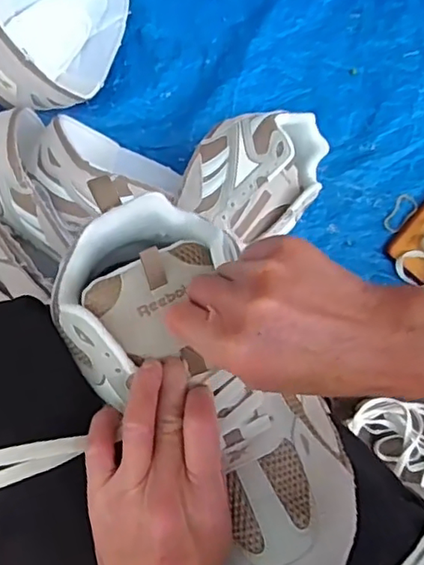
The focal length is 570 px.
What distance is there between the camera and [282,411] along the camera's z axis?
342mm

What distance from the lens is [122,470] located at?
28.9 centimetres

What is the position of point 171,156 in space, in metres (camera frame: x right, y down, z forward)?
(-0.054, -0.168, 0.755)

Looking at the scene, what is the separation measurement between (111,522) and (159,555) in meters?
0.031

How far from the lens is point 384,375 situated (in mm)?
268

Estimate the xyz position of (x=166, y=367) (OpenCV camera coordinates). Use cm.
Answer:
(-2.6, 4.8, 32.2)

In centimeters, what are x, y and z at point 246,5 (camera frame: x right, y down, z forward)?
(4.8, -39.0, 80.8)

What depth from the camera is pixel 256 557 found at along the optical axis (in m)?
0.317

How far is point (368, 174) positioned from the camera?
78.1 centimetres

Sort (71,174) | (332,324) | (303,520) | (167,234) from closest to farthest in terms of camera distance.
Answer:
1. (332,324)
2. (303,520)
3. (167,234)
4. (71,174)

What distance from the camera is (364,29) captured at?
808 mm

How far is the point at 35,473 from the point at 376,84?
0.693 meters

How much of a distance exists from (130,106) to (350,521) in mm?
589

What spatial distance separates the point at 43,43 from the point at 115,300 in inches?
21.63

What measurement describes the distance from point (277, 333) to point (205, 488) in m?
0.089

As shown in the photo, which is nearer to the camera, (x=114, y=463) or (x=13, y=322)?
(x=114, y=463)

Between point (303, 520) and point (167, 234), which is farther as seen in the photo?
point (167, 234)

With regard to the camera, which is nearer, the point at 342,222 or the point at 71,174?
the point at 71,174

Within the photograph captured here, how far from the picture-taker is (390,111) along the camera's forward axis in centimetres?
79.1

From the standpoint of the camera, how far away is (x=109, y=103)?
2.466ft

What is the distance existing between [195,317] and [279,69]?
0.614m

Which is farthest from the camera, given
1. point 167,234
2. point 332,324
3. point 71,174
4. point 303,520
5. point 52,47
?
point 52,47

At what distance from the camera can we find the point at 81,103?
2.394ft
